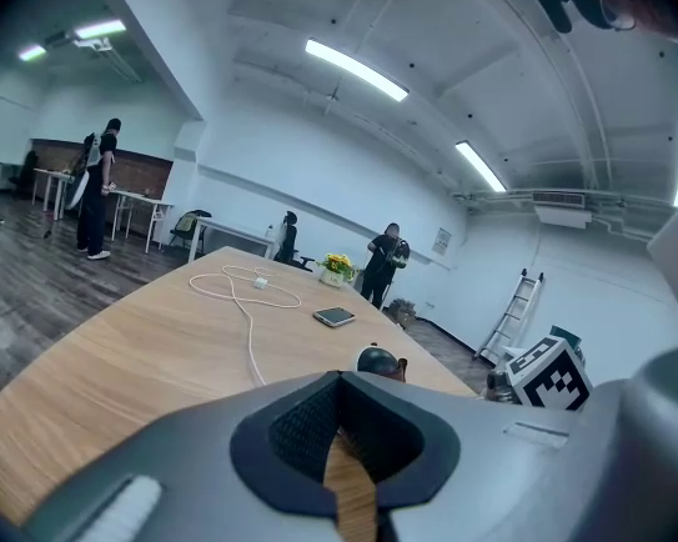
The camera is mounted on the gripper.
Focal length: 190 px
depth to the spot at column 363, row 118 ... 97.3 inches
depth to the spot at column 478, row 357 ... 110.6 inches
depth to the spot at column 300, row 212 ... 120.6 inches
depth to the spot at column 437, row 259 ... 156.6 inches
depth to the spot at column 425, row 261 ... 153.5 inches
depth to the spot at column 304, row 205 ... 120.1 inches
